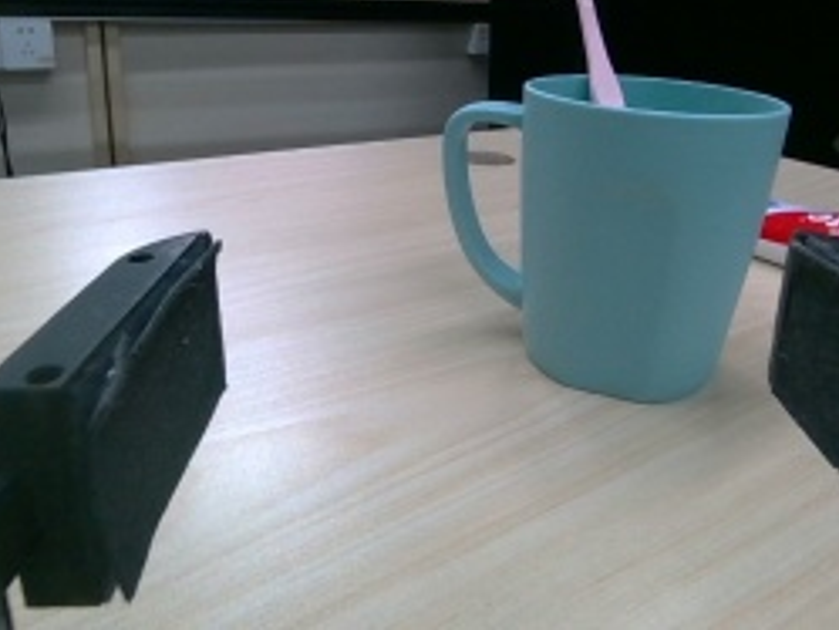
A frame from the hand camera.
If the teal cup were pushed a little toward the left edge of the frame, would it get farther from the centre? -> no
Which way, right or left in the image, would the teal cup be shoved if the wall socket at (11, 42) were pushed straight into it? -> right
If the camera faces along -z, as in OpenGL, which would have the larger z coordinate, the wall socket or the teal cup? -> the teal cup
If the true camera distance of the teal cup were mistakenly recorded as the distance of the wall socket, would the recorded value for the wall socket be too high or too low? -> too low
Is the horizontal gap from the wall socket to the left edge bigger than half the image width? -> no
